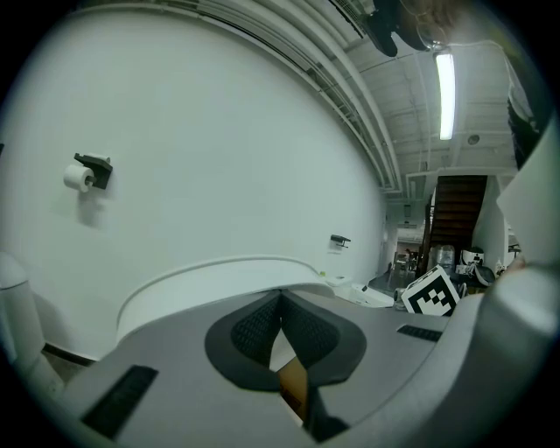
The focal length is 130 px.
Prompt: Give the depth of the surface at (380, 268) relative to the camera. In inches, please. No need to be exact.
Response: About 117 inches.

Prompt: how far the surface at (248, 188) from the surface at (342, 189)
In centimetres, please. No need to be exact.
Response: About 111 centimetres.

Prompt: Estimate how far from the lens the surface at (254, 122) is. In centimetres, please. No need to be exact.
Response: About 68 centimetres.

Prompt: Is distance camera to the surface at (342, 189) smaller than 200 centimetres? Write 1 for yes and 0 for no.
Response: 1

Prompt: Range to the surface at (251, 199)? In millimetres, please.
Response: About 706 millimetres.

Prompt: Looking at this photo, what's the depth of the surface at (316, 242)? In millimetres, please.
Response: About 1079 millimetres.

